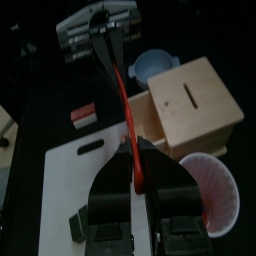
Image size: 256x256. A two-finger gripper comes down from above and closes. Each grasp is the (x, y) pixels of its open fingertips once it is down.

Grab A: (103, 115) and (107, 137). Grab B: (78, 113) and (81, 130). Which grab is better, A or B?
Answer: B

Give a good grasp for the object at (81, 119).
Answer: [[72, 127], [98, 108]]

